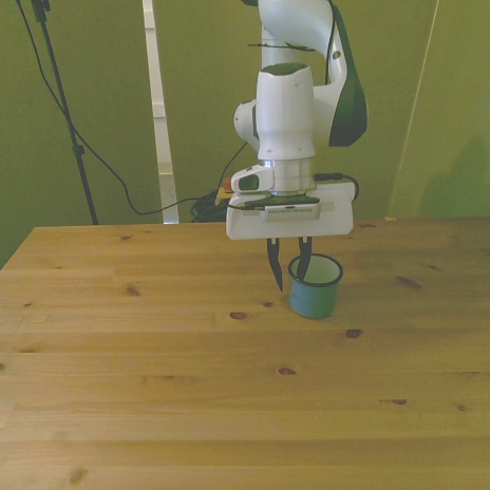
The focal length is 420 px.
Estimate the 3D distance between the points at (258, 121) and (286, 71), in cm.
7.7
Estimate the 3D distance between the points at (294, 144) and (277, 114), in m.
0.048
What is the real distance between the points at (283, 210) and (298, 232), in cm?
4.3
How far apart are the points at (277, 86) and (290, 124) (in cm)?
5.4
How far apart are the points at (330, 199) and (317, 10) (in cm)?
32.6
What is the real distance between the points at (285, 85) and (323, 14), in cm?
22.5
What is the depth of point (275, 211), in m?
0.655
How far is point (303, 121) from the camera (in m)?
0.584
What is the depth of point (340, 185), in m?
0.643
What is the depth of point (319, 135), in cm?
66.4
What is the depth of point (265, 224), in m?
0.661
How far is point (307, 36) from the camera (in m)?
0.727
